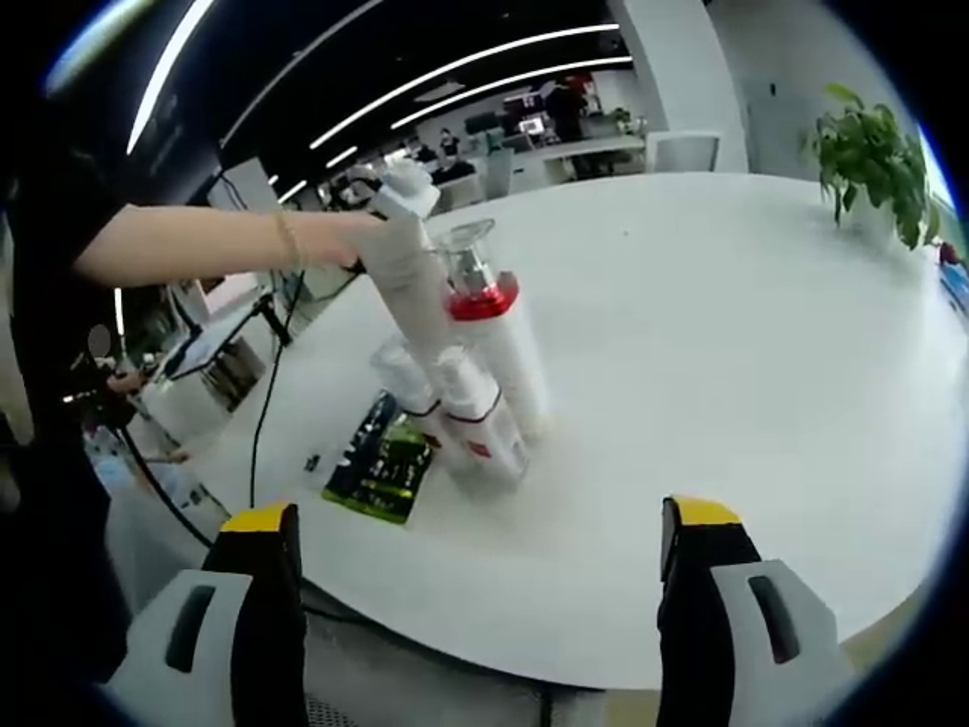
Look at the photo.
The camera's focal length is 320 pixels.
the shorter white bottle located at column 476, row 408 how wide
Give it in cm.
3.3
